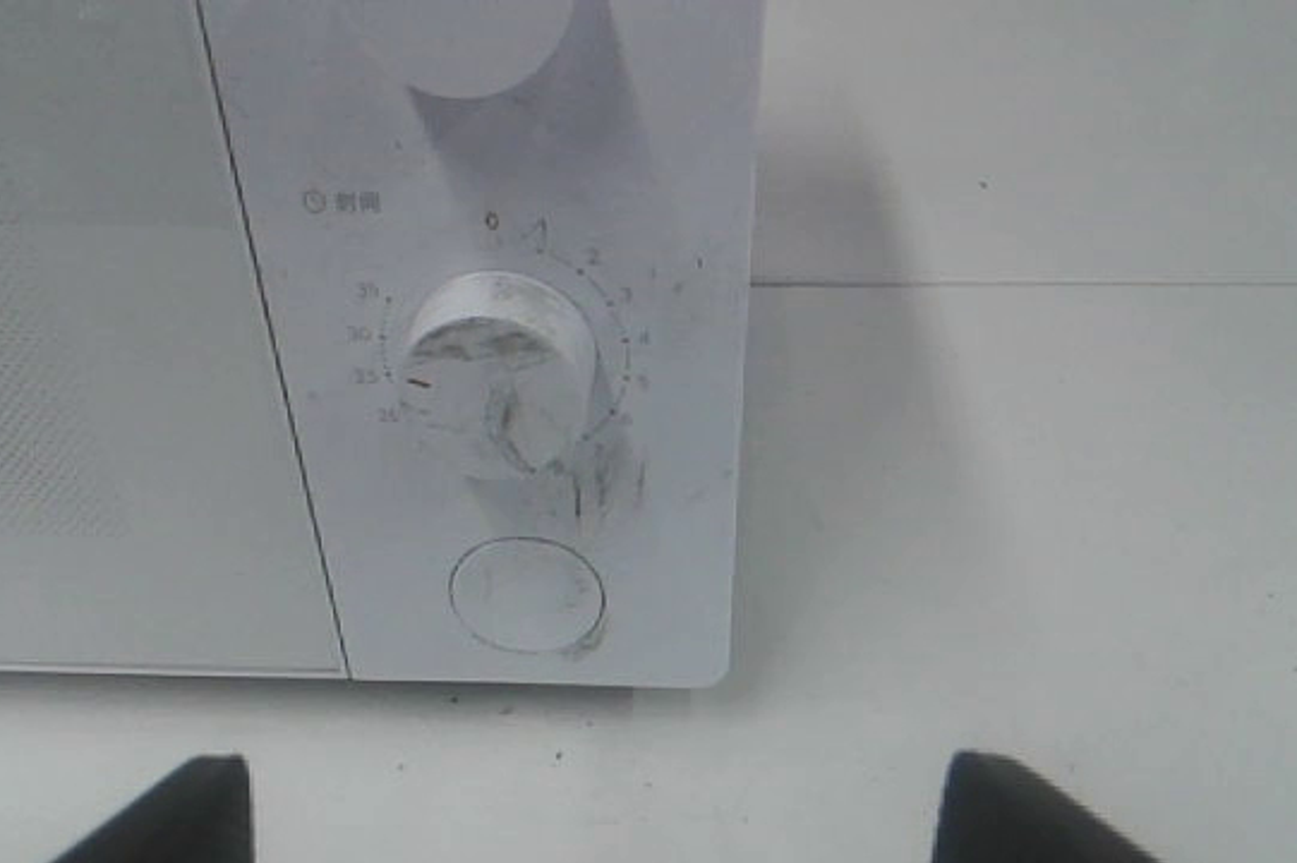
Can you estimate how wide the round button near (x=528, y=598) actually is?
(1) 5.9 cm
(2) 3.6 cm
2
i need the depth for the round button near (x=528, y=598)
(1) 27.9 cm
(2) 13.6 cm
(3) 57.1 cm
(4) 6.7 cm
1
